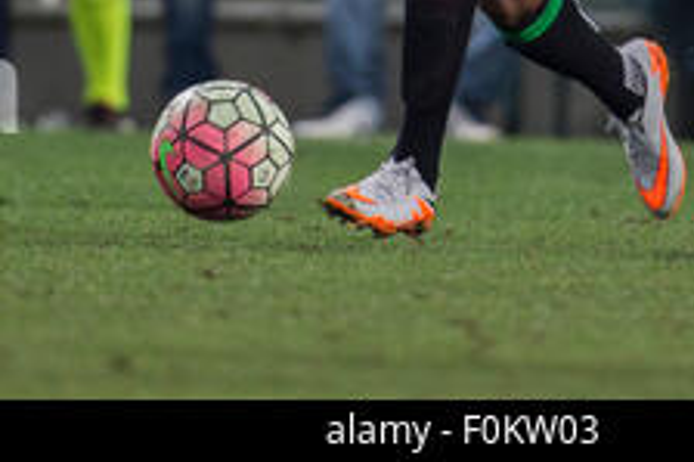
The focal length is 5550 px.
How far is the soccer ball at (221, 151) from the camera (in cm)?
1071.9
